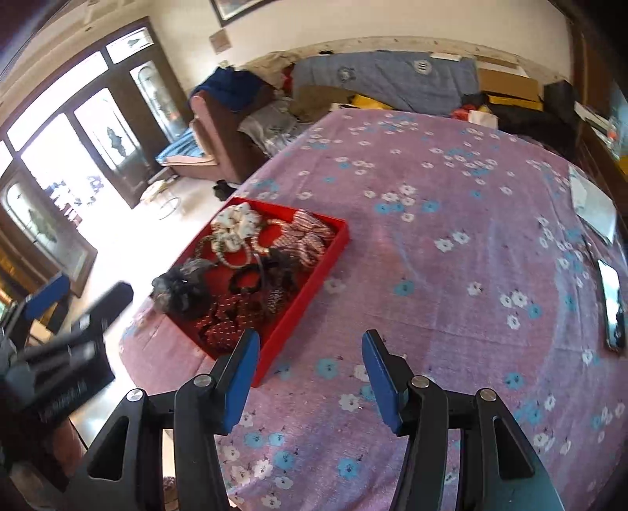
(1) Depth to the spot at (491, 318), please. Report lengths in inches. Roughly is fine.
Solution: Somewhere near 9 inches.
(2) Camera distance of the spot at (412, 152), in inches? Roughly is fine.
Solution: That's 17 inches.
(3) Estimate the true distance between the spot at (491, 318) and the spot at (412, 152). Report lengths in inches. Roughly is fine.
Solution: That's roughly 15 inches.
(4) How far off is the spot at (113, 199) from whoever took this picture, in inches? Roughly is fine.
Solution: 99 inches or so.
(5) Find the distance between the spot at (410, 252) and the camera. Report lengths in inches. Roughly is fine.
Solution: The spot at (410, 252) sits about 12 inches away.
